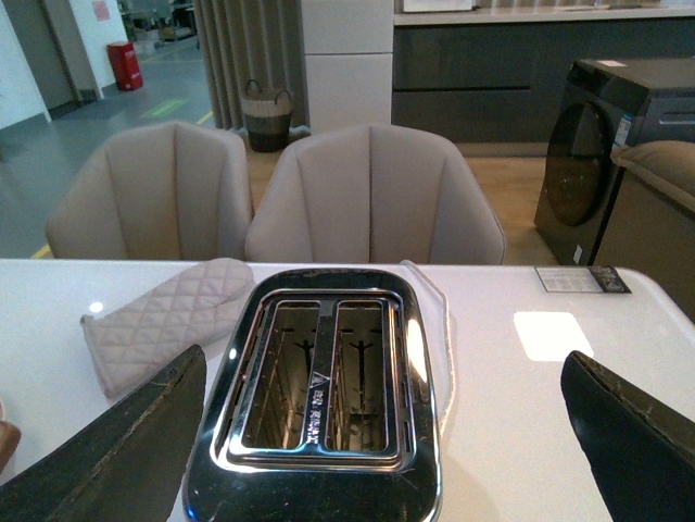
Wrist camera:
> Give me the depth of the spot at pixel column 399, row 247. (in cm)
92.7 centimetres
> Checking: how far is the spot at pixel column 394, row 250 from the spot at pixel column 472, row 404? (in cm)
46.5 centimetres
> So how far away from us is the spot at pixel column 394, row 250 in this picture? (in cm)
93.1 centimetres
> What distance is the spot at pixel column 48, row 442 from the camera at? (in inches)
18.6 inches
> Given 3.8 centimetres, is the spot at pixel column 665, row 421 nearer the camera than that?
No
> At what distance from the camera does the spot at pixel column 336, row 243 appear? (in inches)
36.3 inches
